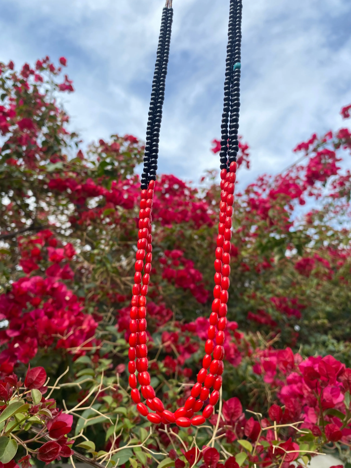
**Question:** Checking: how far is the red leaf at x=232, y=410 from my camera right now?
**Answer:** Approximately 0.400 metres

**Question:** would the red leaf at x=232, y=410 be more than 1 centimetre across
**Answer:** Yes

